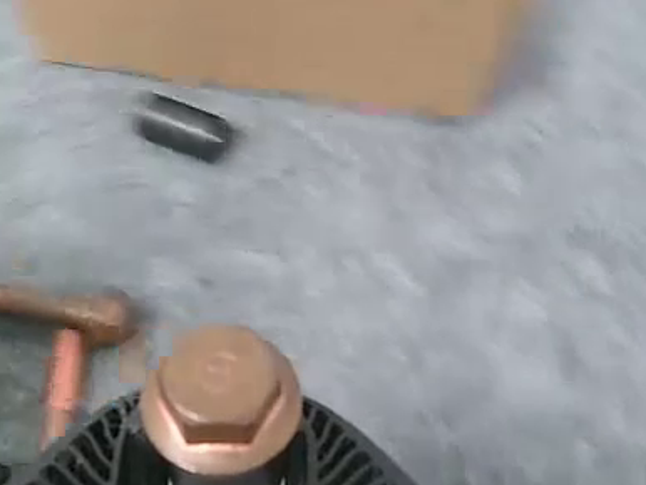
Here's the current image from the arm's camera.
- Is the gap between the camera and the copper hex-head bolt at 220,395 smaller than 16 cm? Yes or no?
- Yes
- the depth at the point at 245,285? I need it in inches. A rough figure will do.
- About 10 in
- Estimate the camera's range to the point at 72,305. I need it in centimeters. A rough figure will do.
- About 24 cm
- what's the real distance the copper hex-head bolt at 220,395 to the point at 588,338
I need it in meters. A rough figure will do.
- About 0.19 m
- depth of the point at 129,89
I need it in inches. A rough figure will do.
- About 12 in
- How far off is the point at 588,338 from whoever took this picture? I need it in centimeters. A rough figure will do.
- About 26 cm
